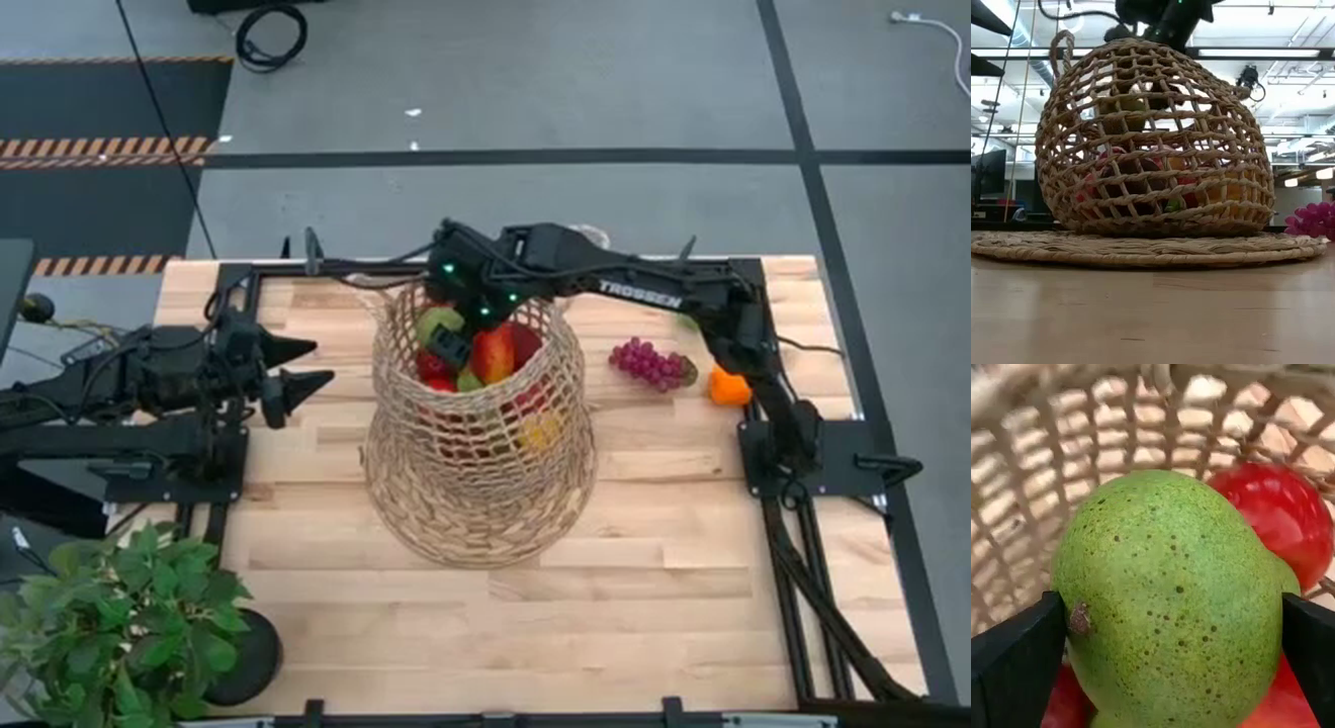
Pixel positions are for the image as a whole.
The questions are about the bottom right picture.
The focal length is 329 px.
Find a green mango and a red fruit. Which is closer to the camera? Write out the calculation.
Green mango: at (1167, 597), depth: about 8.5 cm
Red fruit: at (1283, 516), depth: about 15.5 cm
Comparison: 8.5 < 15.5
Answer: green mango
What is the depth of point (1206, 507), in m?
0.10
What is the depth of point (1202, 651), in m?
0.08
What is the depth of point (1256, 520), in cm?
15.6
